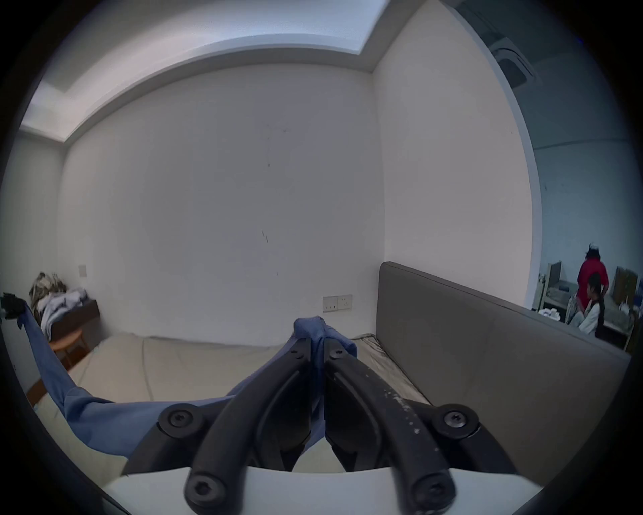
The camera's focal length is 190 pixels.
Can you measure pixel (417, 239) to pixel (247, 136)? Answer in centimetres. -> About 104.3 cm.
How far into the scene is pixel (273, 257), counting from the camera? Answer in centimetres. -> About 100.1 cm.
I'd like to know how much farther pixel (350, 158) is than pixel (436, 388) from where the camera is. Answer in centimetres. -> About 47.9 cm.
